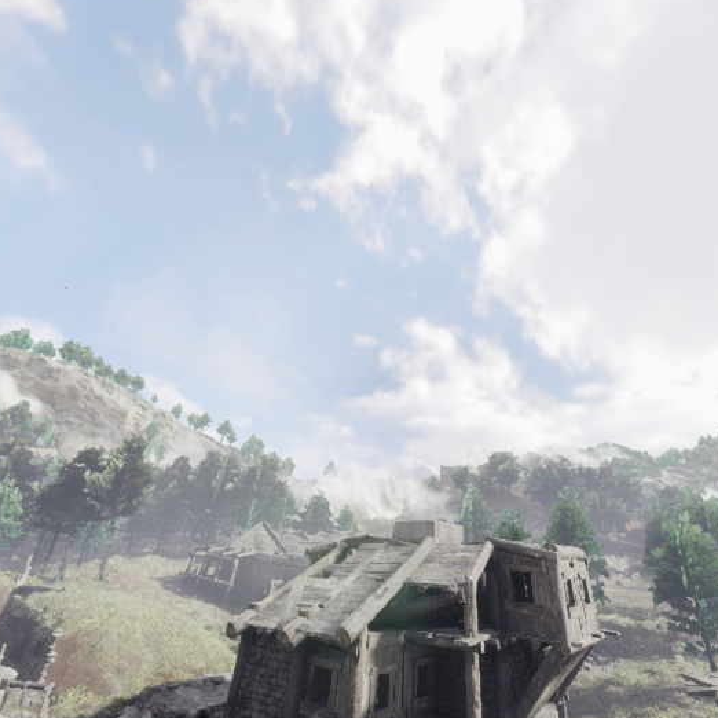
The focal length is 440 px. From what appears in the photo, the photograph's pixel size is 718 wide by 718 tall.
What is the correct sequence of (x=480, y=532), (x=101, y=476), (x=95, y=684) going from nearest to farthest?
(x=95, y=684) → (x=101, y=476) → (x=480, y=532)

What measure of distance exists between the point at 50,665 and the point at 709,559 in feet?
120

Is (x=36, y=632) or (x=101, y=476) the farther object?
(x=101, y=476)

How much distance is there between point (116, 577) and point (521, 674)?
43934 millimetres

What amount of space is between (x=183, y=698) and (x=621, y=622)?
37015mm

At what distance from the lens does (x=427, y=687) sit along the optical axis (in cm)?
1469

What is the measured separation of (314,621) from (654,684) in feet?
78.9

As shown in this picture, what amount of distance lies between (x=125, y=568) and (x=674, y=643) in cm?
5304

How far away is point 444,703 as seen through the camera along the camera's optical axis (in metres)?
14.7

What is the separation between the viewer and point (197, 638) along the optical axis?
2703cm

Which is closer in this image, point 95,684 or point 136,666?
point 95,684

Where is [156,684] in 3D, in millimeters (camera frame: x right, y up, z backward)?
(-10855, -17777, -23585)

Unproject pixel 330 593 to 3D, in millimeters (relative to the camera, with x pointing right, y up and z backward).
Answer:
(-939, -8400, -15182)

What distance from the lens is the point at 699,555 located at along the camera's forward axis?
24954mm

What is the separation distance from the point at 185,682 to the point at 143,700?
2143 mm

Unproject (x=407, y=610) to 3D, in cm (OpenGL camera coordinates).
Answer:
(171, -867, -1448)

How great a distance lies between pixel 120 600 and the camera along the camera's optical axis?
1073 inches

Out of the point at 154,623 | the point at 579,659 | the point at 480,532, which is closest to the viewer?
the point at 579,659

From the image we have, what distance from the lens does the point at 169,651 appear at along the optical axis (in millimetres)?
25464

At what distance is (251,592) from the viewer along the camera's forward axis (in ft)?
144

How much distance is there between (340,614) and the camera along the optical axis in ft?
45.3

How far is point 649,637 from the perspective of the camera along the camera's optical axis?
111 feet

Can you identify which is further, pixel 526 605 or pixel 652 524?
pixel 652 524
